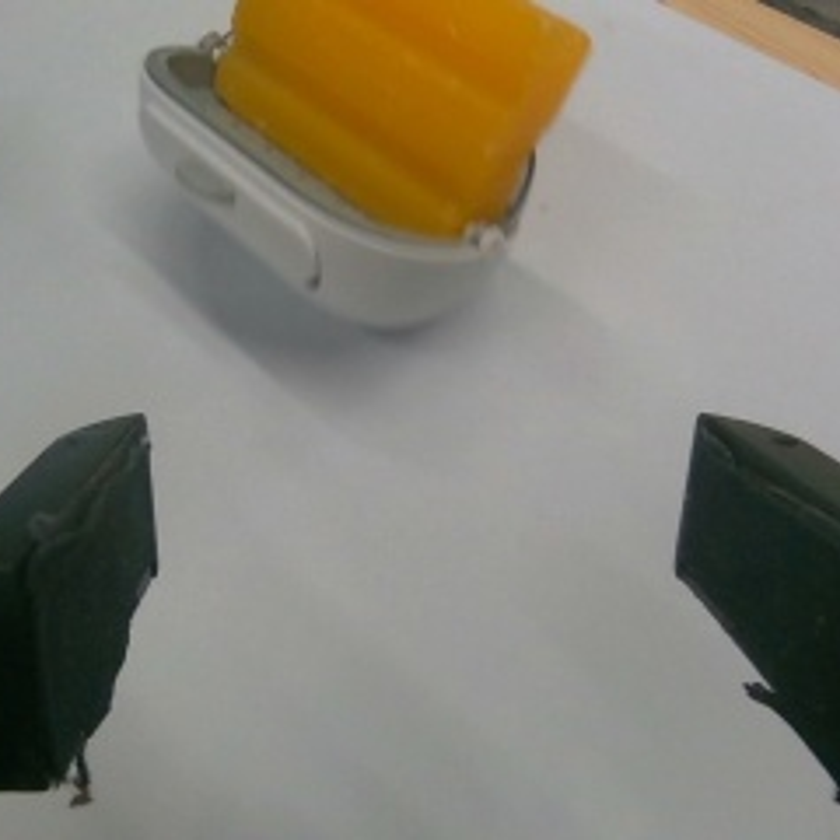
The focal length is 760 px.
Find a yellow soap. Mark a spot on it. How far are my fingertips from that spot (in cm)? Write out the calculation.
Where the fingertips would meet: pixel (412, 463), depth ≈ 11.2 cm
Yellow soap: pixel (400, 92), depth ≈ 22.3 cm
Ahead = object depth - fingertip depth = 22.3 - 11.2 = 11.1 cm
Right of the fingertips ≈ 0.5 cm
Down from the fingertips ≈ -10.2 cm
Distance = √(ahead² + right² + down²) = √(11.1² + 0.5² + (-10.2)²) = 15.1 cm
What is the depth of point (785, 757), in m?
0.19
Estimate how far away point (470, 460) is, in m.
0.23
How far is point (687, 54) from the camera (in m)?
0.32
